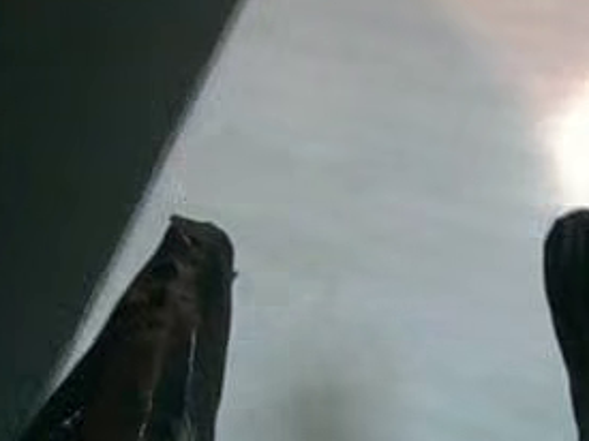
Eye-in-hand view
Of point column 390, row 283 and point column 110, row 345, the camera is farther from point column 390, row 283.
The straight-line distance between point column 324, row 215 and point column 425, row 262 is 0.11 m.
The distance from the camera to point column 502, row 108 is 0.93 m.
The camera is separated from point column 442, row 347 by 0.81 m.
In this image, the depth of point column 324, row 215 is roughly 0.90 m.
Looking through the camera, point column 425, row 262 is about 0.86 m away.
Point column 423, row 409 sits 0.79 m from the camera.
